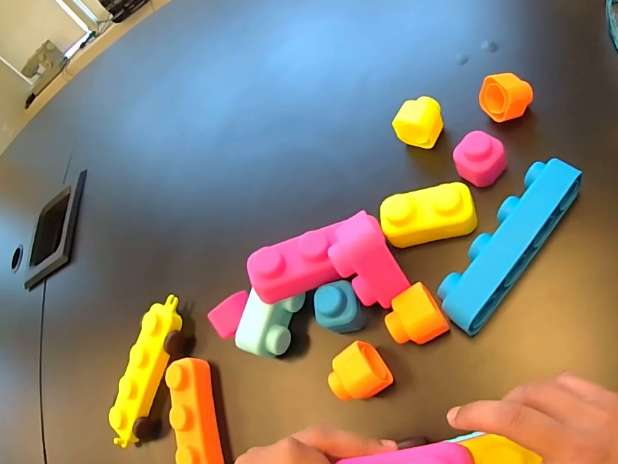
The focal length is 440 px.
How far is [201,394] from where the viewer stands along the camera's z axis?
0.45 metres

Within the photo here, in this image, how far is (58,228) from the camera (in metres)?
0.77

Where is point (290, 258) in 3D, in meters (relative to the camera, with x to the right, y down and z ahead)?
(-0.018, 0.024, 0.406)

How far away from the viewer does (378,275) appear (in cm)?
36.4

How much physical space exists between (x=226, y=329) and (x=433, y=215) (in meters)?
0.24

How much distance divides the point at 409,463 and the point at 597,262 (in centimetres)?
26.0

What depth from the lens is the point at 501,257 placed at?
0.33m

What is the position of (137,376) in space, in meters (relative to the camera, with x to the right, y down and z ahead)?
(-0.225, 0.166, 0.493)

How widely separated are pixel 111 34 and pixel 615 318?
2.77 m

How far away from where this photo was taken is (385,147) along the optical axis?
1.647 ft

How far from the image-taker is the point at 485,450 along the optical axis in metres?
0.23

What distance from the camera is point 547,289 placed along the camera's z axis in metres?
0.34

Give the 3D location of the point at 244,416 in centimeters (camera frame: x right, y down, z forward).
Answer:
(-7.9, 19.1, 43.6)

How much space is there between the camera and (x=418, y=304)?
1.165 ft

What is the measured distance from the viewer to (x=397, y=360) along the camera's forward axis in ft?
1.26

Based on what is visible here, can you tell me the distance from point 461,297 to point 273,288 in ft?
0.57
